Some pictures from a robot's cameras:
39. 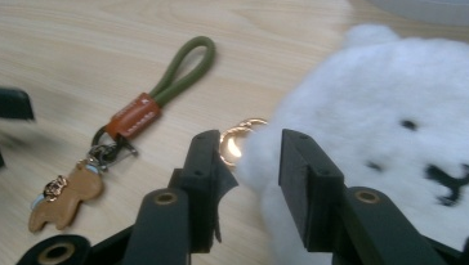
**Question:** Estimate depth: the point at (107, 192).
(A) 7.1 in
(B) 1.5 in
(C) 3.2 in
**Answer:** (A) 7.1 in

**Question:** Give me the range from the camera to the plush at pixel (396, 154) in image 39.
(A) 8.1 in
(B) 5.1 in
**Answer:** (B) 5.1 in

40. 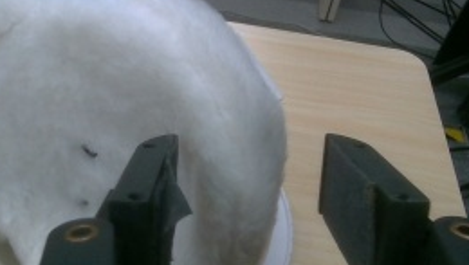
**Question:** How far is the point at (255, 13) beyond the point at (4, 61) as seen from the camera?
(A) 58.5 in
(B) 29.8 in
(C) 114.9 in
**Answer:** (A) 58.5 in

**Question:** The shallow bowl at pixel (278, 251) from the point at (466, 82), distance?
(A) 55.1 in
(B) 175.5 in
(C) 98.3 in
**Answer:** (A) 55.1 in

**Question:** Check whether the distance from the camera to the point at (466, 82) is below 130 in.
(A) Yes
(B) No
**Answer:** (A) Yes

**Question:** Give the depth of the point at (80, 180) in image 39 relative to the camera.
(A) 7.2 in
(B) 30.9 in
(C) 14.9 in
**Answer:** (A) 7.2 in

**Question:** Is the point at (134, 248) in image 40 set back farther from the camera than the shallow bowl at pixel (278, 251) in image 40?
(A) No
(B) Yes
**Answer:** (A) No

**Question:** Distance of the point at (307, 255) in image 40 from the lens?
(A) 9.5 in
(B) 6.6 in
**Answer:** (A) 9.5 in

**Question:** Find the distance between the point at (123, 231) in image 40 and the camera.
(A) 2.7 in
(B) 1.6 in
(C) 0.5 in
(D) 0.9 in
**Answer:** (A) 2.7 in

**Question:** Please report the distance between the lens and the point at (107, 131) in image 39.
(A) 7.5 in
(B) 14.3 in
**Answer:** (A) 7.5 in

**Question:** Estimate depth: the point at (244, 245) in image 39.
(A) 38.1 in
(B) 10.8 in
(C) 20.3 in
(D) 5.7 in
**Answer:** (D) 5.7 in

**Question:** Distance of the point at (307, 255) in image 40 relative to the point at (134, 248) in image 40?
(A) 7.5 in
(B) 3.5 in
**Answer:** (A) 7.5 in

